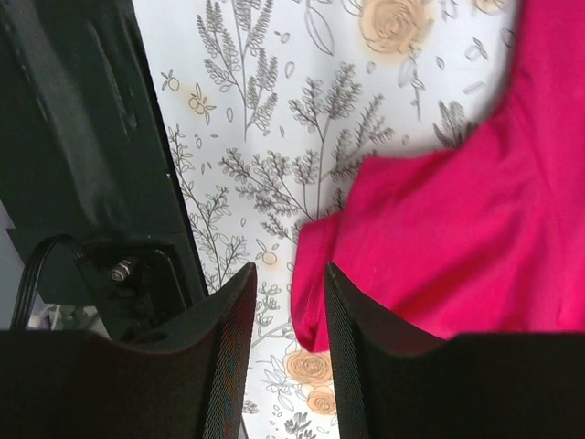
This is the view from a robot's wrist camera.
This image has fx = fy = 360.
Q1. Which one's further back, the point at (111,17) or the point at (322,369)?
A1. the point at (322,369)

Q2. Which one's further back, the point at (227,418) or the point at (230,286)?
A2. the point at (230,286)

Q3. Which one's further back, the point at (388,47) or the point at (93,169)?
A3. the point at (93,169)

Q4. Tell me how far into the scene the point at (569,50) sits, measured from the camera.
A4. about 144 mm

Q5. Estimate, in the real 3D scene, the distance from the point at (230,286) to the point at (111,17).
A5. about 142 mm

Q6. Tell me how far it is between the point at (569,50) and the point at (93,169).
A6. about 238 mm

